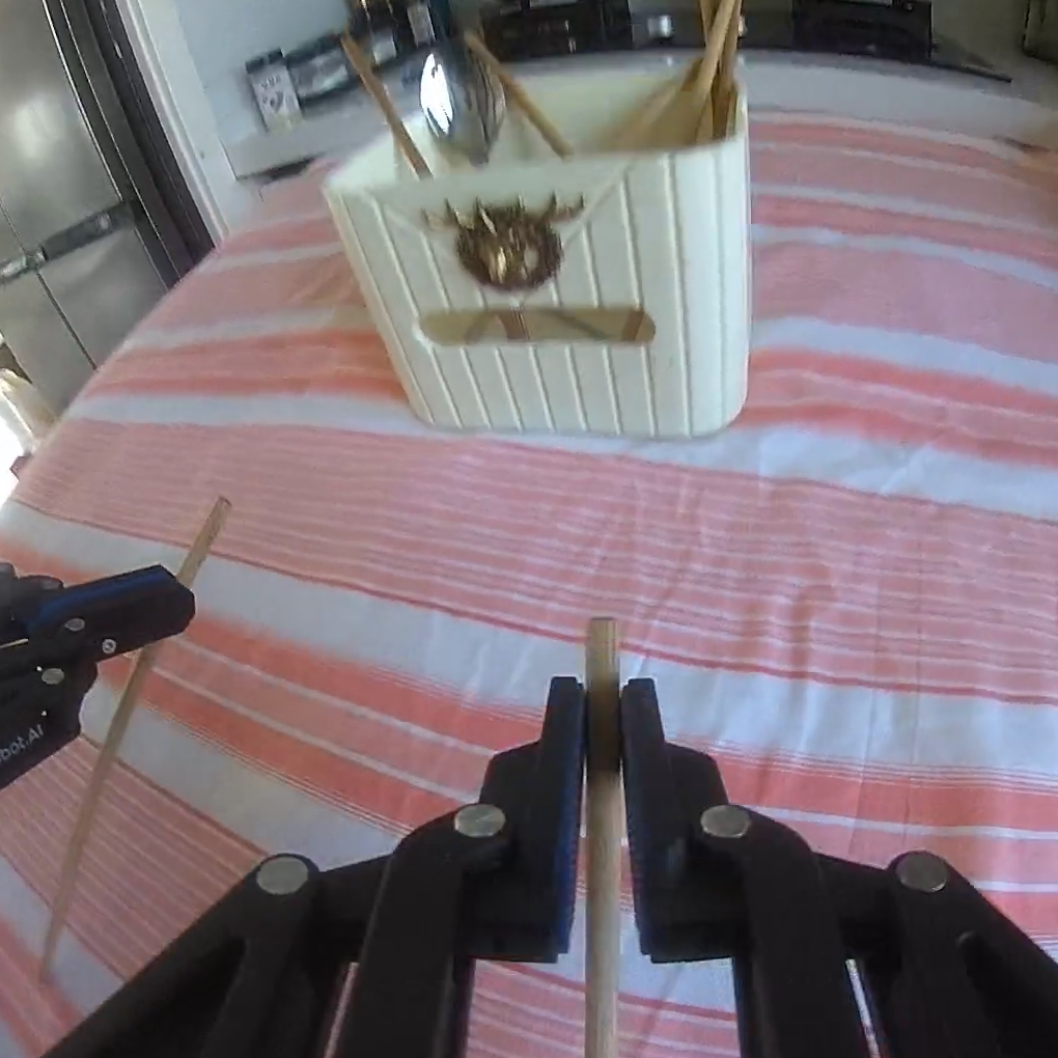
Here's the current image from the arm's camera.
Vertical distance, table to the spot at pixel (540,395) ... 0.020 meters.
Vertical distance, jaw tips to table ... 0.069 meters.
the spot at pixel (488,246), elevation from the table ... 0.094 meters.
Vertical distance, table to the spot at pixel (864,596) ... 0.000 meters.
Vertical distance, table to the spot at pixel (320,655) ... 0.000 meters.
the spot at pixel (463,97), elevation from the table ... 0.124 meters.
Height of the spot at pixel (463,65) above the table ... 0.140 meters.
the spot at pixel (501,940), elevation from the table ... 0.119 meters.
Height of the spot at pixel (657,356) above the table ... 0.043 meters.
